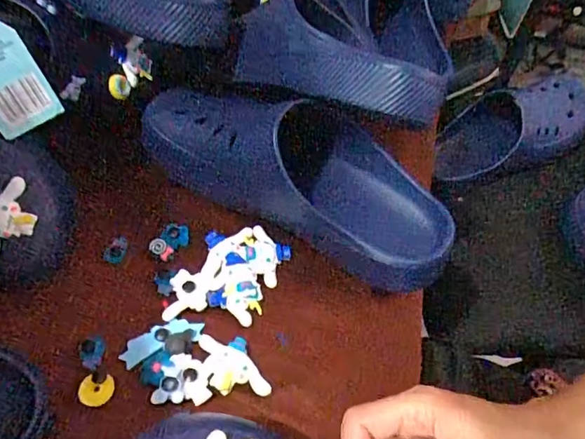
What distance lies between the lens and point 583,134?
0.762 meters

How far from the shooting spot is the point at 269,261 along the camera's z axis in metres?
0.436

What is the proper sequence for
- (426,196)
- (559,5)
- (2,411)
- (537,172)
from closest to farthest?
(2,411) → (426,196) → (537,172) → (559,5)

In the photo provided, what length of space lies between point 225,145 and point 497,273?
42.6cm

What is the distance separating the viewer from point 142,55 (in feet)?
1.724

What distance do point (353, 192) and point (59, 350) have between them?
27.7 centimetres

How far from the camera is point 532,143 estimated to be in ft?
2.460

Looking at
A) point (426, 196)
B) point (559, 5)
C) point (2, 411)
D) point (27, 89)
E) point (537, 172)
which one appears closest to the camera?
point (2, 411)

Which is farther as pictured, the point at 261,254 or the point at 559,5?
the point at 559,5

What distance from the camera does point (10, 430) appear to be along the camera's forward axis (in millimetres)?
327

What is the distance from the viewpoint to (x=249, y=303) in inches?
16.17

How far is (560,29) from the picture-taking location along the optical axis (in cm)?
157.1

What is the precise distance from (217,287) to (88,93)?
23.0 cm

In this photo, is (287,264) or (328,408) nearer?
(328,408)

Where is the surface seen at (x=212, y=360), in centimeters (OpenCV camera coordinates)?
(-6.0, 10.4, 37.6)

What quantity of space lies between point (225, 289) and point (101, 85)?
0.795 feet

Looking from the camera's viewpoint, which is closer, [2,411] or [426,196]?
[2,411]

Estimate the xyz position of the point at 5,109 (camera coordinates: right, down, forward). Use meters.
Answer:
(-0.216, -0.083, 0.382)

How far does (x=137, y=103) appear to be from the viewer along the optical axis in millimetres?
520

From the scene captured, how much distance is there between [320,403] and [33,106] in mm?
315

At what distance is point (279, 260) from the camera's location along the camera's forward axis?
1.445 feet

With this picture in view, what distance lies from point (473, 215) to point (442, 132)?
15.8 centimetres

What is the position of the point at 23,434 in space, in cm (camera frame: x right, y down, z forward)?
(-17.5, 14.0, 33.0)
